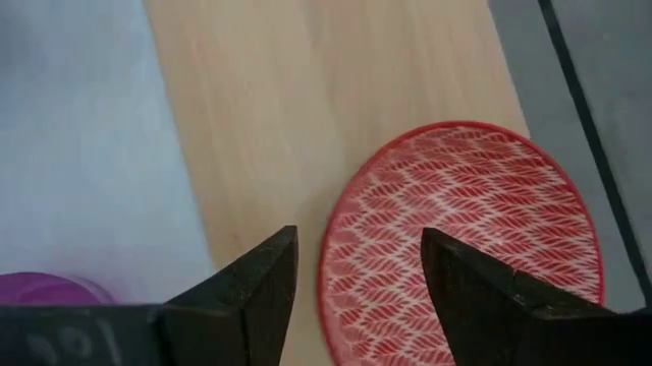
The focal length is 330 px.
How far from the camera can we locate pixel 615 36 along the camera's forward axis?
1.399 metres

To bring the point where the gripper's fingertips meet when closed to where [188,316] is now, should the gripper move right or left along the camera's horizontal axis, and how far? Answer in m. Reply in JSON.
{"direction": "left", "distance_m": 0.030}

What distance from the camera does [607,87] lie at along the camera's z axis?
4.465 feet

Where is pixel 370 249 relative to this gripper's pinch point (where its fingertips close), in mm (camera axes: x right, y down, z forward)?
(9, 13, 51)

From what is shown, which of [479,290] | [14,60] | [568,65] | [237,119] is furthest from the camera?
[568,65]

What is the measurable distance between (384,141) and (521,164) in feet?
0.269

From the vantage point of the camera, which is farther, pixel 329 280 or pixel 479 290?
pixel 329 280

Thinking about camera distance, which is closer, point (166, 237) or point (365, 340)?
point (365, 340)

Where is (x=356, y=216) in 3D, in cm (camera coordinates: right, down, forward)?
(1.3, 1.5, 16.0)

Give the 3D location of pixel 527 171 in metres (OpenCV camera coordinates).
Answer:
(0.111, -0.007, 0.184)

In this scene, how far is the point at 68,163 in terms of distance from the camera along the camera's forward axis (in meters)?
0.266

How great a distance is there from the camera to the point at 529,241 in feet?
0.595

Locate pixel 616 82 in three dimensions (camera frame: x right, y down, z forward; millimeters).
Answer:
(1218, -433, 1383)

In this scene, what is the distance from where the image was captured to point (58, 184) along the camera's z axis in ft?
0.865

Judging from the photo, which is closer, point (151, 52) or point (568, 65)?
point (151, 52)

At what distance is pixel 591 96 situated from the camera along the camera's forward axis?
4.357 feet

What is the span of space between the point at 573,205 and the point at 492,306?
15.7 centimetres

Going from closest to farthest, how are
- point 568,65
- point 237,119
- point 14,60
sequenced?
point 237,119 < point 14,60 < point 568,65

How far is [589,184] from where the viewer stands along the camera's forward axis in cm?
132.2

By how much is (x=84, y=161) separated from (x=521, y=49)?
1524 millimetres

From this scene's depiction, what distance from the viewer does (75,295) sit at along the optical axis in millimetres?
237

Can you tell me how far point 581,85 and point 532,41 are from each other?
10.52 inches

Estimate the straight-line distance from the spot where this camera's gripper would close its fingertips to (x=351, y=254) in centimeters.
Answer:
5.1

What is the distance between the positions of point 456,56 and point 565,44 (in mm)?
1514

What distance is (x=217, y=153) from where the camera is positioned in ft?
0.490

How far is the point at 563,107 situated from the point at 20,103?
5.339ft

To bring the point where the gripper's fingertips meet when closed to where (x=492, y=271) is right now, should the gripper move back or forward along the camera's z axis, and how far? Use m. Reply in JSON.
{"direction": "back", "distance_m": 0.038}
